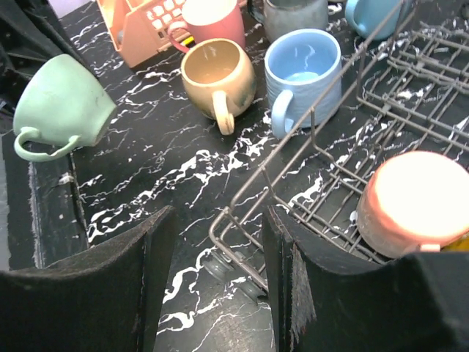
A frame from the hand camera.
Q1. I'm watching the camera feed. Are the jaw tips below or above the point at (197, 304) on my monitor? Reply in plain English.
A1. In the camera image, the jaw tips are above the point at (197, 304).

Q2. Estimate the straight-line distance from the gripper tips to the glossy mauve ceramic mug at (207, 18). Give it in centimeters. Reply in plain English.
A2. From the end effector fingertips to the glossy mauve ceramic mug at (207, 18) it is 34.4 cm.

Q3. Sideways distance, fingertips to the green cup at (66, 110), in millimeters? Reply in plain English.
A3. Taken left-right from the claw, the green cup at (66, 110) is located 139 mm left.

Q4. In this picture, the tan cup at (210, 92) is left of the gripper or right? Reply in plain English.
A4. Compared with the jaws, the tan cup at (210, 92) is off to the left.

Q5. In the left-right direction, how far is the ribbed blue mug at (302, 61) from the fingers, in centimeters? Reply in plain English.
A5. The lateral move that lines the hand up with the ribbed blue mug at (302, 61) is 10.5 cm right.

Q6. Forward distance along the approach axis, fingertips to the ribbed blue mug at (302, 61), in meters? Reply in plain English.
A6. The ribbed blue mug at (302, 61) lies ahead of the gripper tips, along the gripper axis, by 0.290 m.

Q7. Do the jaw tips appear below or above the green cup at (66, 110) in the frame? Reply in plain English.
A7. The jaw tips appear below the green cup at (66, 110) in the frame.

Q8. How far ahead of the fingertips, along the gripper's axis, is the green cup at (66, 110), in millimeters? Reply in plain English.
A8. Moving straight along its axis, the tool tip reaches the level of the green cup at (66, 110) after 127 mm.

